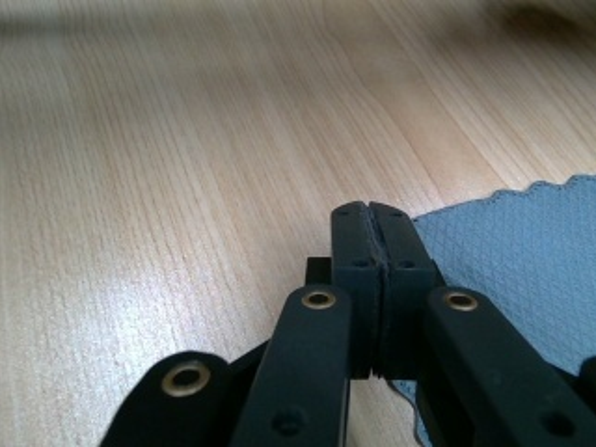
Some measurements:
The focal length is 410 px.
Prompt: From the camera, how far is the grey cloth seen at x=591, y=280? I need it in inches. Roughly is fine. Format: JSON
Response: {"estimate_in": 4}

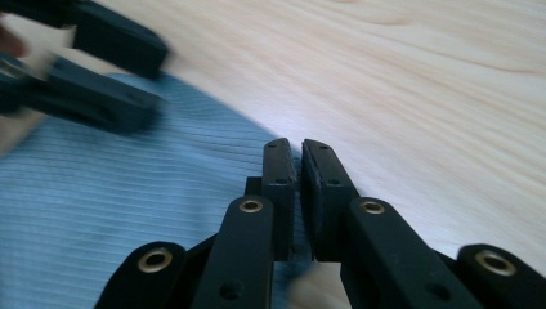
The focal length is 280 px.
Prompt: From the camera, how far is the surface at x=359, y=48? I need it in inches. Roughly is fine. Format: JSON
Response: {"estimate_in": 6}

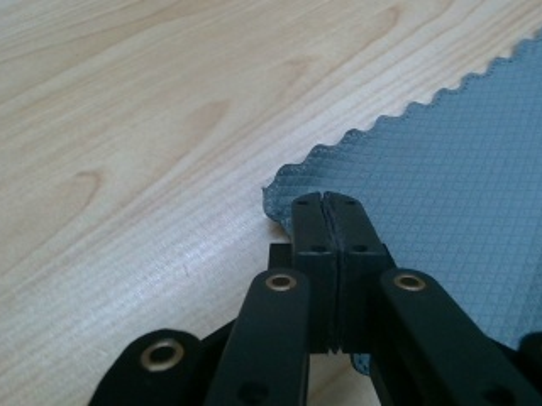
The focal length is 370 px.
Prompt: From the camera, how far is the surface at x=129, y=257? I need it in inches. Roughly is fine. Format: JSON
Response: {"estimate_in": 5}

